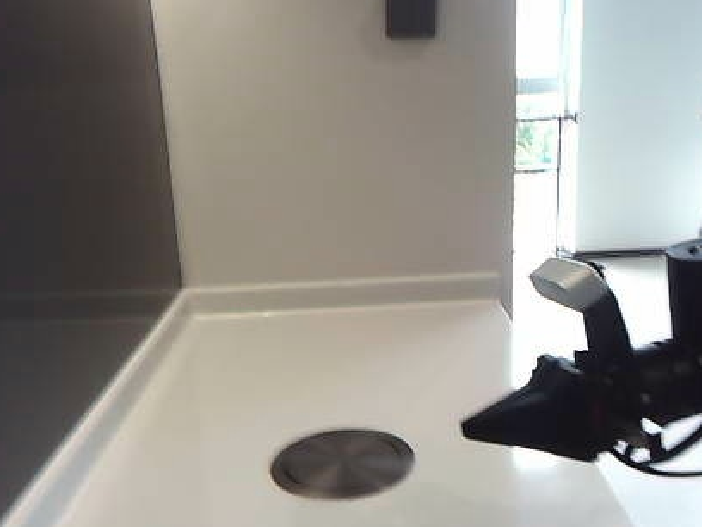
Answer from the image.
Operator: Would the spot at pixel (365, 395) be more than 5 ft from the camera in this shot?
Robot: no
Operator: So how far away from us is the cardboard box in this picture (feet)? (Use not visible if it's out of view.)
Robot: not visible
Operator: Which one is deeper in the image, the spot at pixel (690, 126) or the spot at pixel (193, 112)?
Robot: the spot at pixel (690, 126)
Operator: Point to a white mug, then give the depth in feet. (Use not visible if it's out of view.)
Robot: not visible
